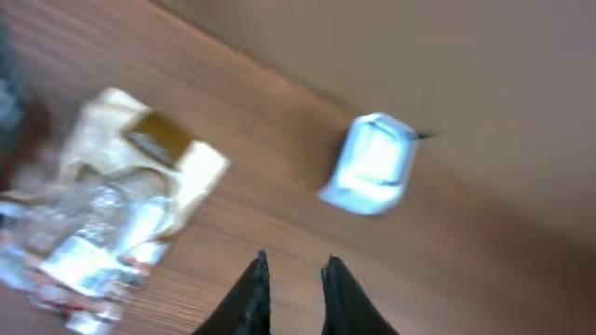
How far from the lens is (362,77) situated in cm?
47.2

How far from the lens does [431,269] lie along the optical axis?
19.76 inches

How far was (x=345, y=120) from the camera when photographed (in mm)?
540

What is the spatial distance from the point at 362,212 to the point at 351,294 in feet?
1.340

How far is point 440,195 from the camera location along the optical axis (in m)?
0.582

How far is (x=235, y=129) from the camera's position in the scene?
1.426 feet

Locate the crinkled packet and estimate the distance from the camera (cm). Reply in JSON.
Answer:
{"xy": [111, 214], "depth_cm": 30.4}

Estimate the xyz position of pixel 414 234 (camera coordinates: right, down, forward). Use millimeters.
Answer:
(198, 112, 514)

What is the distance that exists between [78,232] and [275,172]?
0.785 ft

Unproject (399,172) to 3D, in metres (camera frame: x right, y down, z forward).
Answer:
(0.148, 0.006, 0.443)

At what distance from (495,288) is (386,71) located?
44.9 centimetres

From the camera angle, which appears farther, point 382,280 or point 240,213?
point 382,280

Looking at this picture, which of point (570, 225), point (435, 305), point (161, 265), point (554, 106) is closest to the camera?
point (161, 265)

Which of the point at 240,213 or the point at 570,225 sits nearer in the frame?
the point at 240,213

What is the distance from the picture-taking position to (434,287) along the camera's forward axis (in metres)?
0.491

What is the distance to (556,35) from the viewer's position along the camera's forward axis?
0.349 metres

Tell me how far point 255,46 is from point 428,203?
0.410 meters

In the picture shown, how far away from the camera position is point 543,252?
667mm
